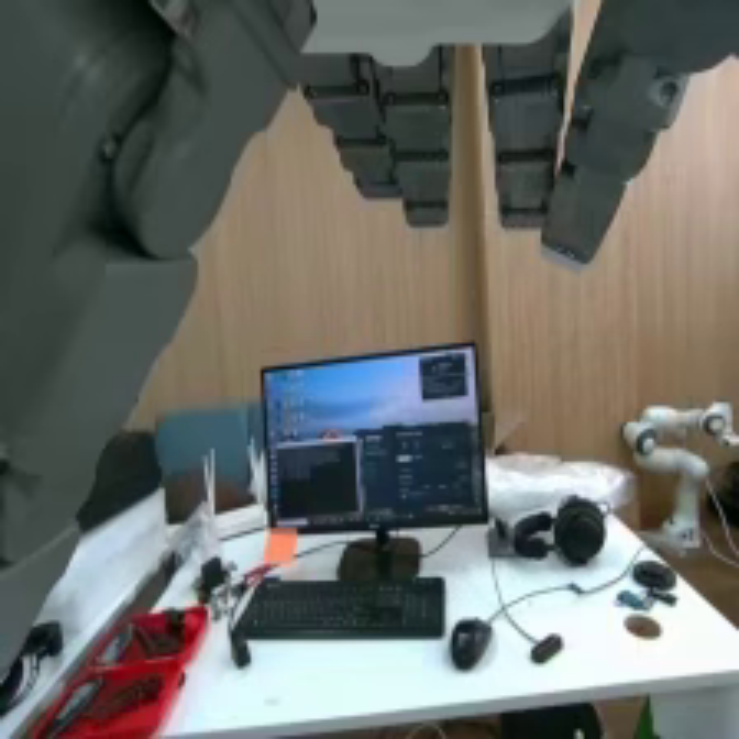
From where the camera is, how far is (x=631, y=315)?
2.529 m

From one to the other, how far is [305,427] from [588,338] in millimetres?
1972

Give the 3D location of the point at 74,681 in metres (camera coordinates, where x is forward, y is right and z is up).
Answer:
(0.845, -0.566, -0.445)

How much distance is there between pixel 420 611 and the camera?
92.0 centimetres

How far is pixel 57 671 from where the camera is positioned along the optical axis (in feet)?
2.995

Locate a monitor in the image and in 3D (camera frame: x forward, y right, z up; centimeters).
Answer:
[374,450], at (110.0, 0.0, -15.1)

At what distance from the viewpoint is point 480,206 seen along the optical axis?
2.576 m

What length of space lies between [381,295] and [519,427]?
1.005 m

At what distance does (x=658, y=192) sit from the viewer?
101.32 inches

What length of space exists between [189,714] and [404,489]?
54.9 centimetres

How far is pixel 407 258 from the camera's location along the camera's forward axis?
2.761 meters

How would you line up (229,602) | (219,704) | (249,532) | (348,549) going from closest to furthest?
(219,704), (229,602), (348,549), (249,532)

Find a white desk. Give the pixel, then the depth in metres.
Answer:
(348, 681), 0.800 metres

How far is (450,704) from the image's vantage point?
2.391 feet

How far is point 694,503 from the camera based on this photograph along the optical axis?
7.855ft

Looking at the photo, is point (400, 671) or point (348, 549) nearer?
point (400, 671)

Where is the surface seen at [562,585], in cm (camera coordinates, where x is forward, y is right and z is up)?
(96.5, 40.4, -35.2)

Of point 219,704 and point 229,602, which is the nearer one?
point 219,704

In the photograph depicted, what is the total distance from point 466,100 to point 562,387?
4.520ft
